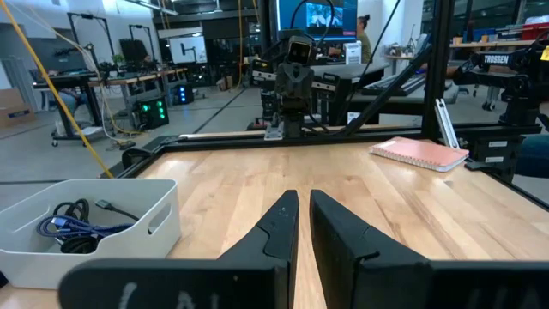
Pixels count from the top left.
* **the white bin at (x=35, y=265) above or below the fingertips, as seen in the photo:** below
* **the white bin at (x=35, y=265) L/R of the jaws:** left
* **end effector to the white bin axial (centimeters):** 14
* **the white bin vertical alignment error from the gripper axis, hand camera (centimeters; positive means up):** -16
